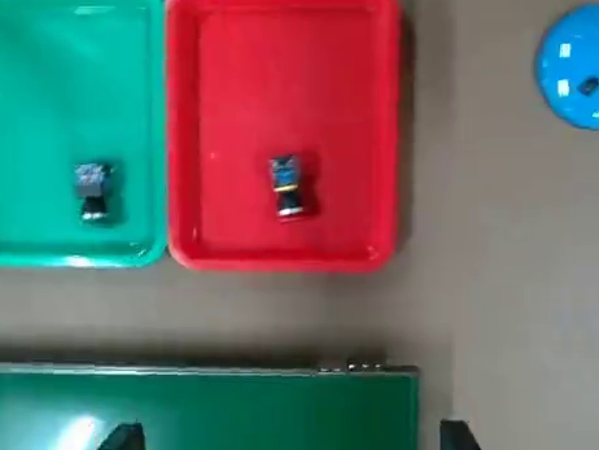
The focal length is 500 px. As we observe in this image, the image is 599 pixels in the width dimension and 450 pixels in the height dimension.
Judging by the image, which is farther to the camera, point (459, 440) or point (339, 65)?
point (339, 65)

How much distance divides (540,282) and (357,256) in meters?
0.220

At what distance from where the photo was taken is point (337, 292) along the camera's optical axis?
60.4 centimetres

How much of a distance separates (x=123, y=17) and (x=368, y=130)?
324 mm

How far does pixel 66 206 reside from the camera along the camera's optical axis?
0.636m

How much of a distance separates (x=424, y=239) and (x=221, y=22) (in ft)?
1.156

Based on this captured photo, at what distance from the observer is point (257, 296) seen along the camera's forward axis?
0.614 metres

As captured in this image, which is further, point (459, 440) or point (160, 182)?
point (160, 182)

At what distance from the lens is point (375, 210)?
588 mm

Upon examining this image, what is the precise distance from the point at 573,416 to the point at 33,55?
79.1 cm

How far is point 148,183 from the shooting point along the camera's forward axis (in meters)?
0.623

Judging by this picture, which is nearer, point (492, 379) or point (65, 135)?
point (492, 379)

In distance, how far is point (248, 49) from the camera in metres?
0.607

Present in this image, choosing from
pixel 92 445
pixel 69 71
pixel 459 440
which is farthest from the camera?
pixel 69 71

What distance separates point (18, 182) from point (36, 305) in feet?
0.511

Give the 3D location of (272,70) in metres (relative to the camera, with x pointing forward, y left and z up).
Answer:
(0.604, 0.031, 0.182)

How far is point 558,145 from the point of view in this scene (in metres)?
0.574

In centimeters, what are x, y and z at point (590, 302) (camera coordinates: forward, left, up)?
(57.3, -34.6, -9.2)

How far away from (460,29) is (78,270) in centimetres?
54.7

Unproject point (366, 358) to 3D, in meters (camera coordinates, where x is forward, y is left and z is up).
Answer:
(0.602, -0.082, -0.163)

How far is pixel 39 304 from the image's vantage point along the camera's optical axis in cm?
64.4

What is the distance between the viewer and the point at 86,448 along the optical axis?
0.568 m

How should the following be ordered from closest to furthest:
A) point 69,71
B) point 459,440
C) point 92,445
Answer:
point 459,440, point 92,445, point 69,71
